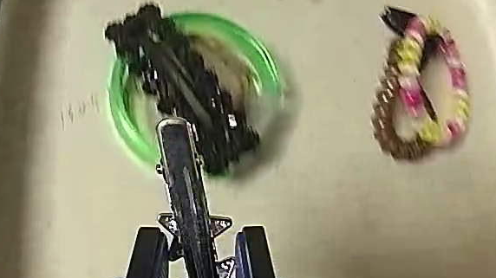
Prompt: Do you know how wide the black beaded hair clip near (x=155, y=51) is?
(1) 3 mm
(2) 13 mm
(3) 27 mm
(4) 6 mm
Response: (3)

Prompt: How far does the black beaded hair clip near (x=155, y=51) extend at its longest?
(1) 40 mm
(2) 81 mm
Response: (2)

